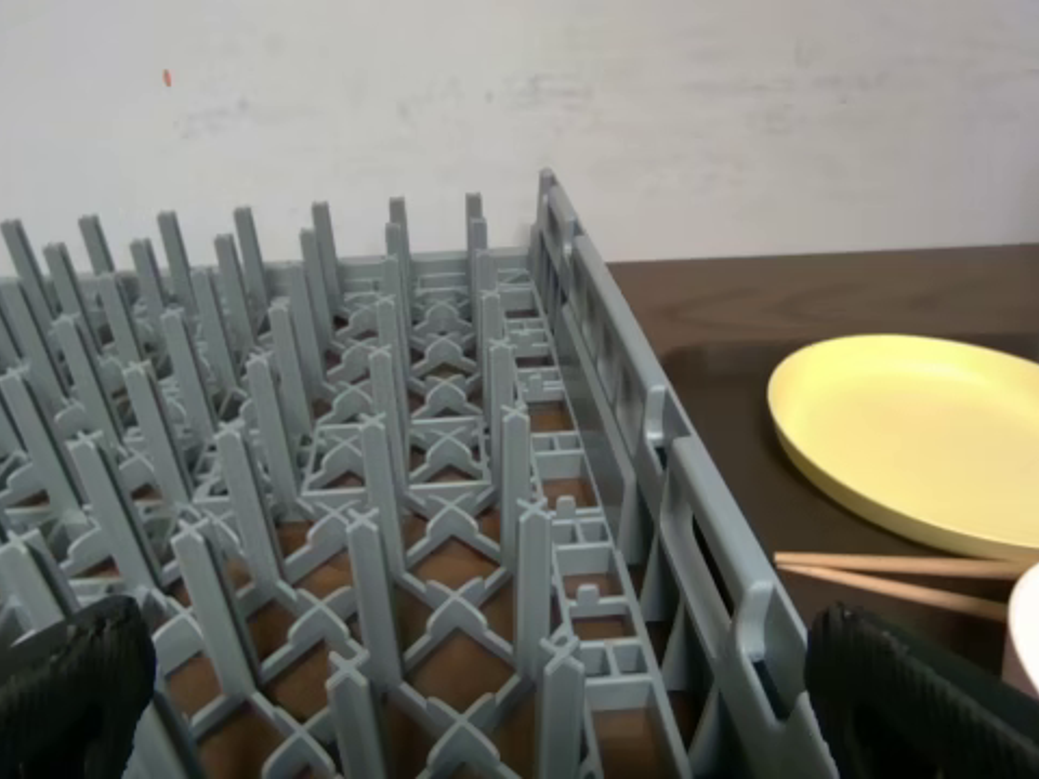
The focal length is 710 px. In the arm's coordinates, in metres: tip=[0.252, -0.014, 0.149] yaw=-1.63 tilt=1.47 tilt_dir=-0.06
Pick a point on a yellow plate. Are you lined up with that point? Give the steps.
Yellow plate: at (964, 433)
Spot straight below the gripper: below the picture
Offset right in the picture ≈ 0.267 m
Offset up in the picture ≈ 0.247 m
Picture right, in the arm's axes = (cos(yaw), sin(yaw)) = (cos(-1.63), sin(-1.63)) = (-0.059, -0.998)
Picture up, in the arm's axes = (-sin(yaw), cos(yaw)) = (0.998, -0.059)
Move = offset right · picture right + offset up · picture up = 0.267 · (-0.059, -0.998) + 0.247 · (0.998, -0.059) = (0.231, -0.281) m
Target = tip + move = (0.252, -0.014) + (0.231, -0.281) = (0.483, -0.295) m
Distance to move = √(0.231² + (-0.281)²) = 0.364 m
Lined up (within 0.02 m)? 0.364 ≥ 0.02, so no
